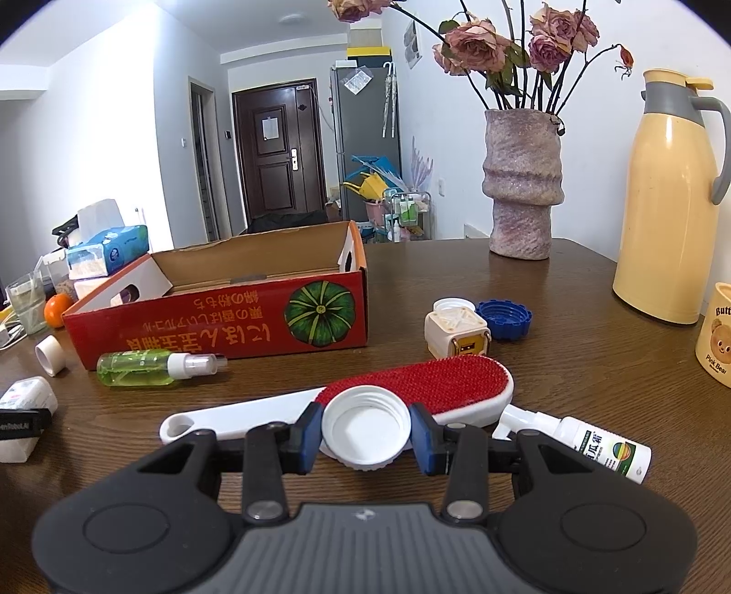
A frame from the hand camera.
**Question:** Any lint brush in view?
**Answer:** Yes.

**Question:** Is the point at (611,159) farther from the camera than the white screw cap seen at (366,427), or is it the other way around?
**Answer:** point at (611,159)

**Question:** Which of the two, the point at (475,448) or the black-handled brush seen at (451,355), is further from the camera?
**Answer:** Not in this picture.

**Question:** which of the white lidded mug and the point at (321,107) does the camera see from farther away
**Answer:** No white lidded mug in this image.

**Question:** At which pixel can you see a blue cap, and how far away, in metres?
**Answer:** (505,318), 0.29 m

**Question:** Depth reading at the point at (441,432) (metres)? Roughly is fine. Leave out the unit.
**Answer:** 0.10

